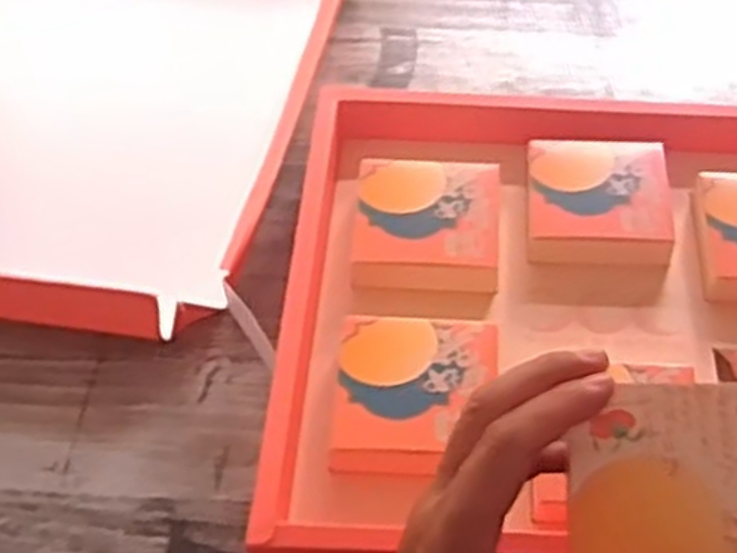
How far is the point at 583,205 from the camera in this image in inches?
23.70

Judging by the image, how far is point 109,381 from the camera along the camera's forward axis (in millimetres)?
599

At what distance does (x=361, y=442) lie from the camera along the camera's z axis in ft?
1.636

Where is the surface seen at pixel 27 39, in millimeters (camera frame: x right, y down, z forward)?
(-253, -178, 794)

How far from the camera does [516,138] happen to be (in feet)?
2.103

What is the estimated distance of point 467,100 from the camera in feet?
2.171

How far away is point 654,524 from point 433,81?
0.466 metres

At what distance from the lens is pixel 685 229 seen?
0.604 m

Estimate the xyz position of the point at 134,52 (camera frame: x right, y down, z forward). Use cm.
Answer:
(-17.4, -17.0, 79.4)

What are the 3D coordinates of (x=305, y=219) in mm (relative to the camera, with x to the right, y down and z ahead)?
(-35, -33, 601)

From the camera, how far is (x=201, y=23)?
31.84 inches

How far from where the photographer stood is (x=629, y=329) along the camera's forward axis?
22.14 inches

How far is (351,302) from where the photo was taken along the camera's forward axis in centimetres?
58.8

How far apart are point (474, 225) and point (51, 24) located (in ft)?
1.335
